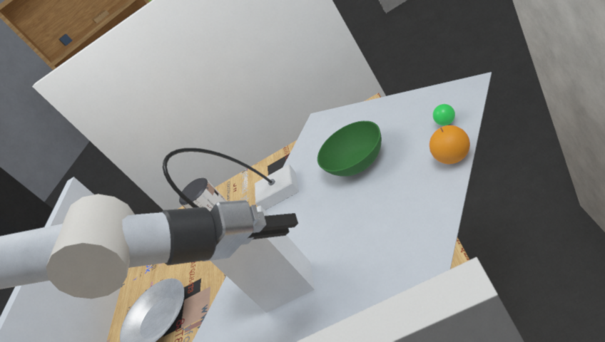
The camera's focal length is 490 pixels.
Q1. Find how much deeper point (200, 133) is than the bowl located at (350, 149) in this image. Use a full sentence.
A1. How much farther point (200, 133) is than the bowl located at (350, 149) from the camera: 14.2 in.

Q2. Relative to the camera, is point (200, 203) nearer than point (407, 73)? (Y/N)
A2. Y

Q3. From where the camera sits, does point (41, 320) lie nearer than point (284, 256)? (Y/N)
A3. N

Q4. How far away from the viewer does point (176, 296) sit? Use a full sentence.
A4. Point (176, 296) lies at roughly 37.7 in from the camera.

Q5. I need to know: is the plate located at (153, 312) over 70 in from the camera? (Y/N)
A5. N

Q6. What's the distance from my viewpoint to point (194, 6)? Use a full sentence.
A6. Point (194, 6) is at a depth of 45.4 in.

